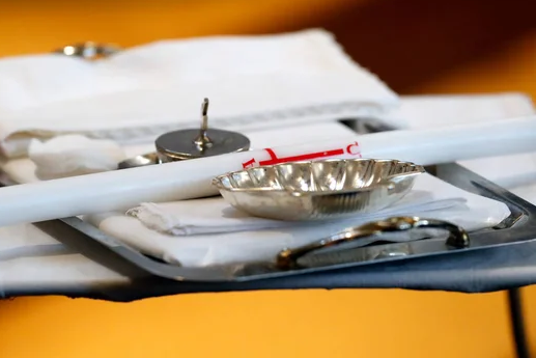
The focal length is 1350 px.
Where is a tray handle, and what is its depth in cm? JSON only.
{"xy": [370, 231], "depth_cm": 70.5}
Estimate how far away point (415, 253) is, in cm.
71.4
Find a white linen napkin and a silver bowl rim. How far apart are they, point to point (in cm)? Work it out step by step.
White linen napkin: pixel (161, 91), depth: about 103.5 cm
Silver bowl rim: pixel (316, 193), depth: about 71.5 cm
Offset in the image plane: about 11.9 cm
Depth offset = 103.5 - 71.5 = 32.0 cm
Straight-line distance = sqrt(offset in the image plane^2 + depth offset^2) = sqrt(11.9^2 + 32.0^2) = 34.1 cm
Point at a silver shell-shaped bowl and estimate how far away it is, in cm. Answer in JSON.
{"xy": [318, 188], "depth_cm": 77.0}
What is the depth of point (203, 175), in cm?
79.2
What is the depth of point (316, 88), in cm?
104.0
